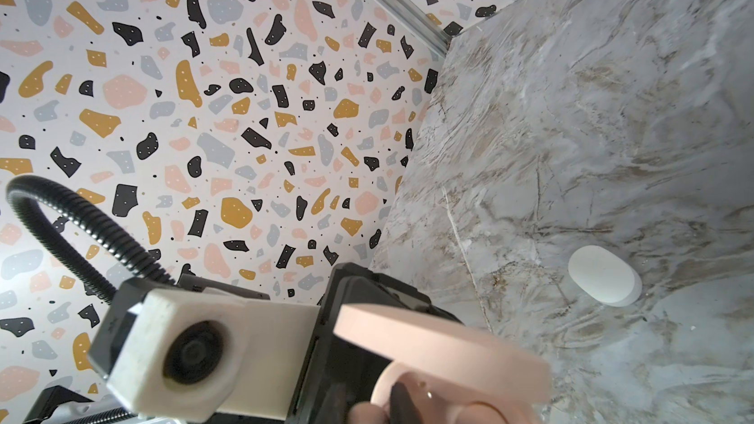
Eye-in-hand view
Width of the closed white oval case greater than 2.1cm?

Yes

